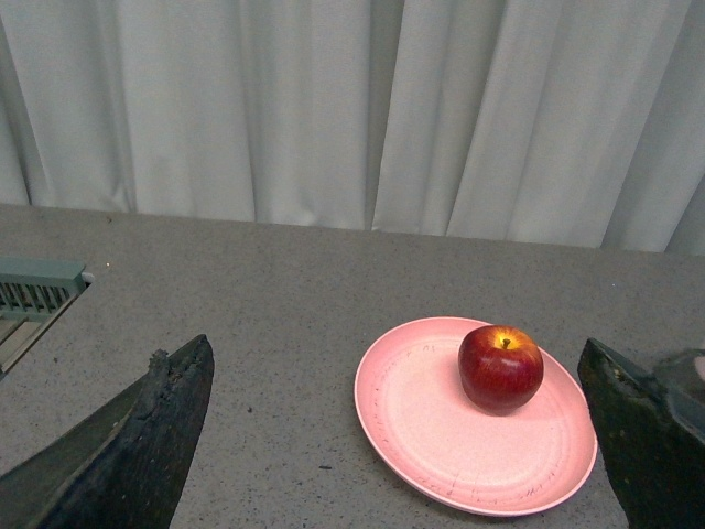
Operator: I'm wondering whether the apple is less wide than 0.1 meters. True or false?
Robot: true
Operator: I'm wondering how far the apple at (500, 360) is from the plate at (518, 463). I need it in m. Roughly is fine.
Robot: 0.09
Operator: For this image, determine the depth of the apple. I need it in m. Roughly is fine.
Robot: 0.40
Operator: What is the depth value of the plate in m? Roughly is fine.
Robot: 0.39
